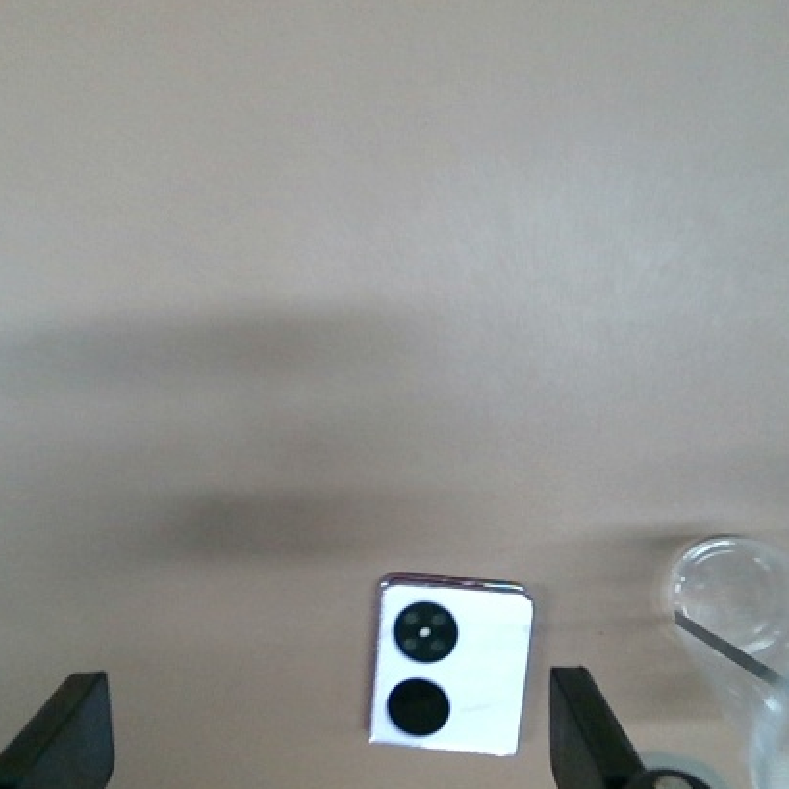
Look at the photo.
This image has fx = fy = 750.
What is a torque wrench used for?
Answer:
It tightens a bolt or nut to a specific, controlled torque.
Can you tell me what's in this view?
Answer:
I see a pale, compact phone with two round black circles on it lying on a beige surface, a transparent container at the right, and my dark gripper fingers along the bottom.
From this vantage point, how far off is the pale lilac phone seen at (453,662) (mm)?
Answer:
From the look of it, the pale lilac phone seen at (453,662) is 369 millimeters from the camera.
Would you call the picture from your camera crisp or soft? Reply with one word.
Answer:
Soft
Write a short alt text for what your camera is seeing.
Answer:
A small pale folding phone and a clear glass or plastic container on a plain beige surface, with dark gripper fingers at the bottom edge.
How far do I shift left or right to line up with the pale lilac phone seen at (453,662) (mm)?
Answer:
I need to move sideways to line up with the pale lilac phone seen at (453,662), and the move is 49 millimeters to the right.
